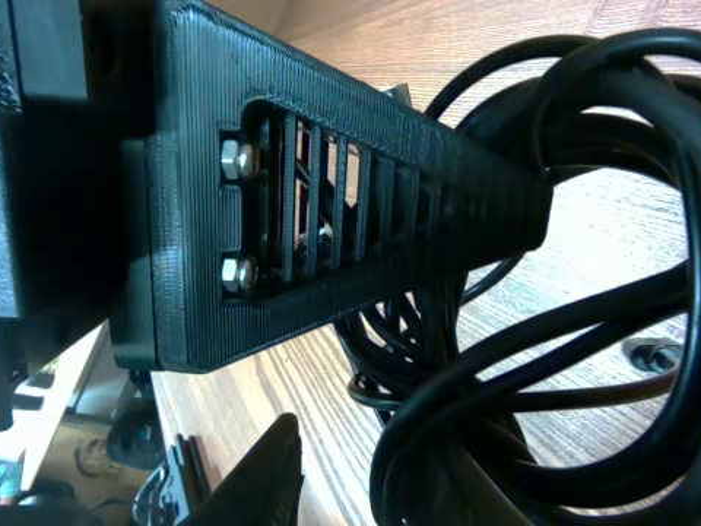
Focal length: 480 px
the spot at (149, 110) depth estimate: 8 cm
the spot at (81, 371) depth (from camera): 186 cm
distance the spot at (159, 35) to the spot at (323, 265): 5 cm
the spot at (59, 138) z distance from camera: 7 cm
